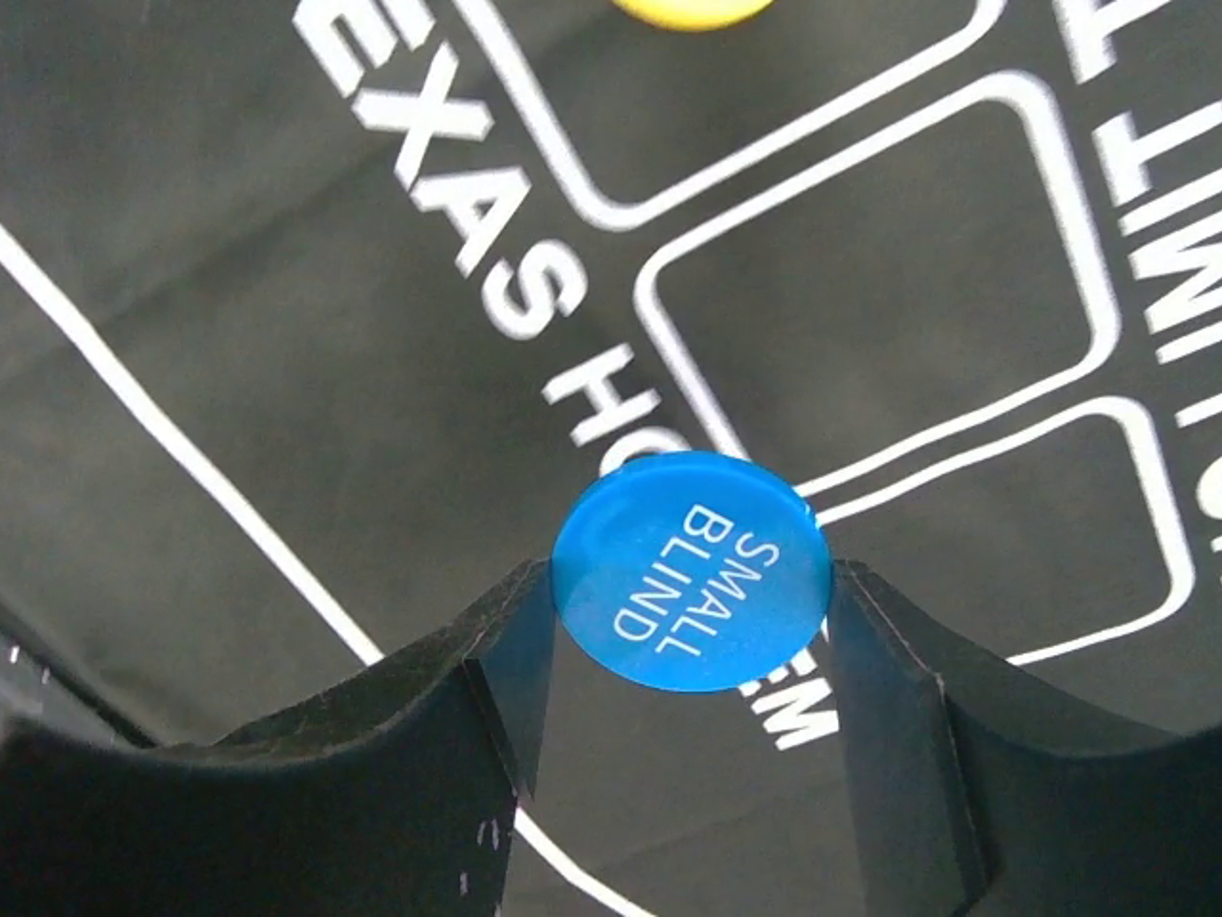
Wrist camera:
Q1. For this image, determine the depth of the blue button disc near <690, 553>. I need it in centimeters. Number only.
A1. 14.3

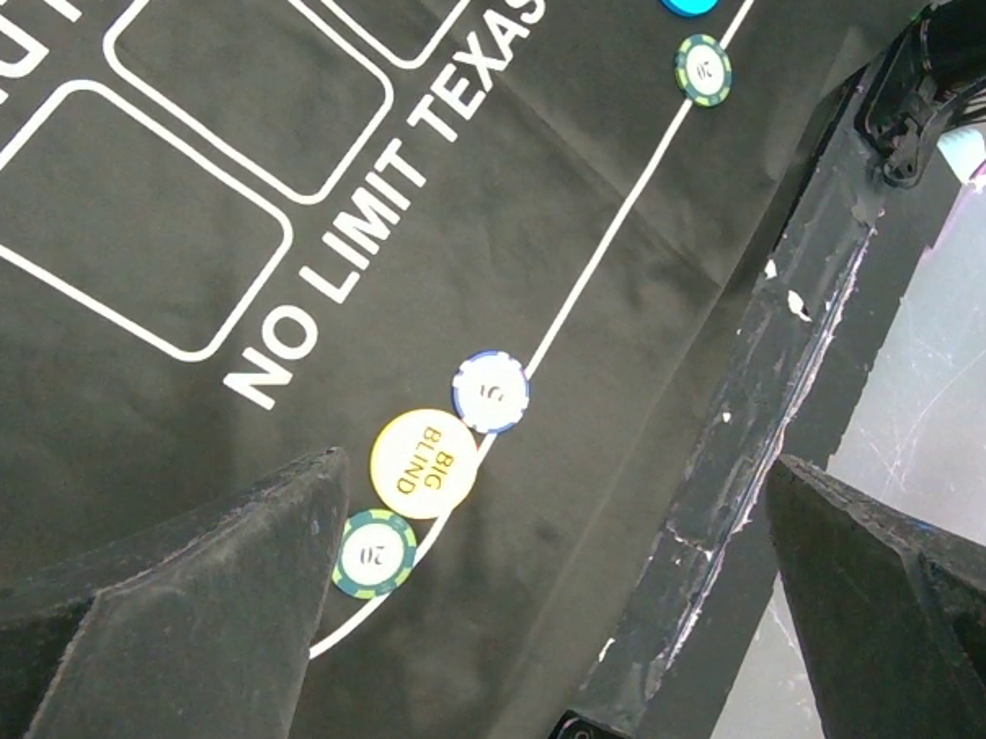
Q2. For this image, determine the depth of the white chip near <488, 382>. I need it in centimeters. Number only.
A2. 34.2

